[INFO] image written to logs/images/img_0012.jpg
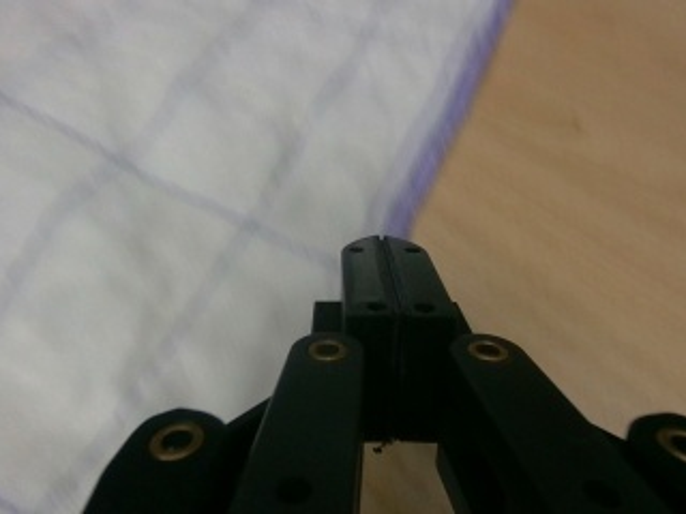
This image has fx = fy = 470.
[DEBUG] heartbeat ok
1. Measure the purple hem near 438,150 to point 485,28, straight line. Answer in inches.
2.8 inches
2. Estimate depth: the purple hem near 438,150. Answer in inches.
6.0 inches
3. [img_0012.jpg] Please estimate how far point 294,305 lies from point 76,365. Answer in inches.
2.2 inches
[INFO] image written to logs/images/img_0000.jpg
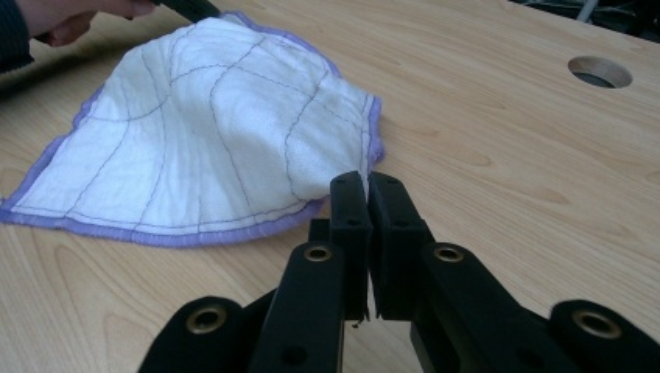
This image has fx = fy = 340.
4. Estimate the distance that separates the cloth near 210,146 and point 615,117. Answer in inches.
11.7 inches
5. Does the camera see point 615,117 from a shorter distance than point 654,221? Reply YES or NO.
NO
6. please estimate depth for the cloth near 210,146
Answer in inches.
7.7 inches
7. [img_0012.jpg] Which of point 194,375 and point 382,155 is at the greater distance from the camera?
Point 382,155
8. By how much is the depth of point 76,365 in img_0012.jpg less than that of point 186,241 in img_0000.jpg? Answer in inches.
3.2 inches
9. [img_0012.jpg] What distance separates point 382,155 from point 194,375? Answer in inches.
3.4 inches
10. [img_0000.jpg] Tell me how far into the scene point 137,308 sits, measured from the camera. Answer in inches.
6.7 inches
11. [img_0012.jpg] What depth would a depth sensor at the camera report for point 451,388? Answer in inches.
2.9 inches
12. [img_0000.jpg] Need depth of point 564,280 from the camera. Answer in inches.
7.0 inches
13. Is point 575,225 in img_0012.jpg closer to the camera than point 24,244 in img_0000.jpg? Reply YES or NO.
YES
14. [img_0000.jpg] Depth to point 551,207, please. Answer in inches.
8.1 inches
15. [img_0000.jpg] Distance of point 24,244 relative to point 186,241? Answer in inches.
3.7 inches
